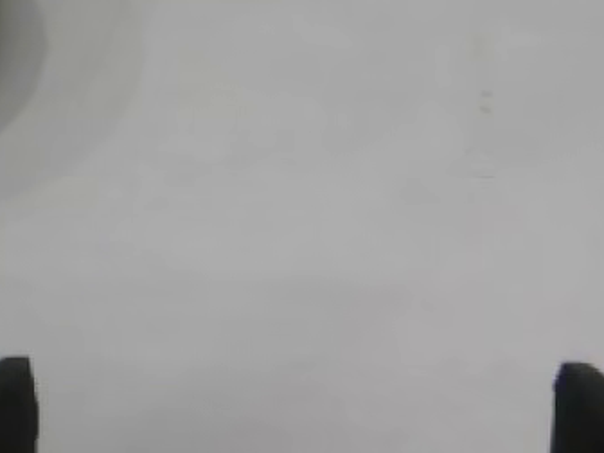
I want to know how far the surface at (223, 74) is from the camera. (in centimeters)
46.4 cm
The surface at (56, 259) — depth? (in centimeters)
39.2 cm
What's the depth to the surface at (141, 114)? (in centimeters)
44.7 cm
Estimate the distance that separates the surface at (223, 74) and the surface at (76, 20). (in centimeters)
9.2 cm
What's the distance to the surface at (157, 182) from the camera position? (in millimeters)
420 mm
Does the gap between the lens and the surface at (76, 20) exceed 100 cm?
nope
